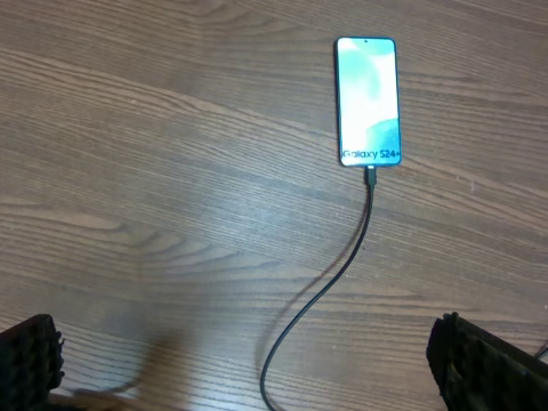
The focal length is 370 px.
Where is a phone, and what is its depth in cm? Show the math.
Location: (370, 147)
Edge pixels: (365, 38), (371, 164)
Size in the image = √((371 − 365)² + (164 − 38)²) = 126 px
Physical size ≈ 15.4 cm
Distance = focal length × physical size ÷ size in the image = 370 × 15.4 ÷ 126 = 45.2 cm
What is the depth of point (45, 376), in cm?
9.1
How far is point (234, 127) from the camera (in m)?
0.432
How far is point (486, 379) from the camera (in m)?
0.071
